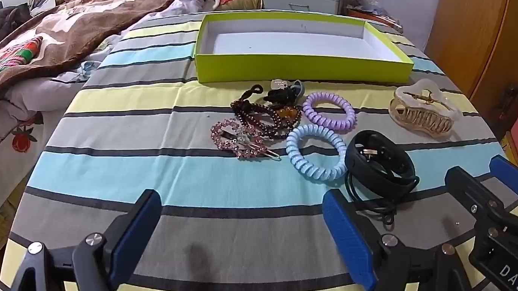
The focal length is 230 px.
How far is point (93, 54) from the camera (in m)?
0.467
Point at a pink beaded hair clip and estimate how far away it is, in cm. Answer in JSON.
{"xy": [244, 142], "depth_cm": 18.8}
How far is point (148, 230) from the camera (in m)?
0.093
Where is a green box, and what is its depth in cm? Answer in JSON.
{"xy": [238, 45], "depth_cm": 30.8}
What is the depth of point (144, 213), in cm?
9.2
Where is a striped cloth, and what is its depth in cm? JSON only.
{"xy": [240, 273], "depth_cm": 11.6}
